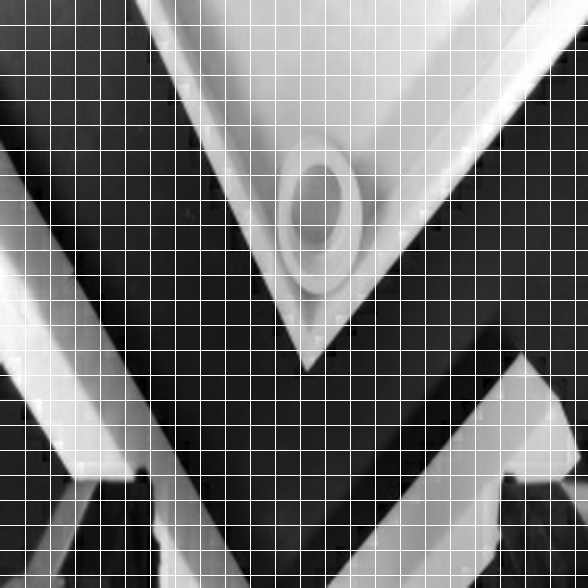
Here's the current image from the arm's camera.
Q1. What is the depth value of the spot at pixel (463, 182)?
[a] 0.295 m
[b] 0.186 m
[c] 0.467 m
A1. [b]

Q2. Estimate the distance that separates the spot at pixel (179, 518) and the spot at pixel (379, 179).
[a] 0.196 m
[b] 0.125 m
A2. [b]

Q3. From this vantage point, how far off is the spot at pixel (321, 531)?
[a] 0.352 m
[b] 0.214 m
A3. [b]

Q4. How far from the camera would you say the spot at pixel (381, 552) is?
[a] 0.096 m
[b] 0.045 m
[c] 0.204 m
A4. [c]

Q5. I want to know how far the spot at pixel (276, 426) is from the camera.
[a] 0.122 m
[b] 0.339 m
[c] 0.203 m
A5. [c]

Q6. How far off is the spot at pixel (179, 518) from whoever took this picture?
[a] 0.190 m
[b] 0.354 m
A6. [a]

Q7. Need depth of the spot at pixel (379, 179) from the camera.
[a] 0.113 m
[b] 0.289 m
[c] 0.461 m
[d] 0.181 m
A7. [d]

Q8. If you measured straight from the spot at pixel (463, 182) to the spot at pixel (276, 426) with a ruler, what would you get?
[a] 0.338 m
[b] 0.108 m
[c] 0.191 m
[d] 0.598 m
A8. [b]

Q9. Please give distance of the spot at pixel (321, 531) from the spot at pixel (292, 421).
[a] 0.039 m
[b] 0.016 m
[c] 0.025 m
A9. [a]

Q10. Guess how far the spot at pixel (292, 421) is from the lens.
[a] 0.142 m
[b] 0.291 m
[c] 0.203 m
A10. [c]

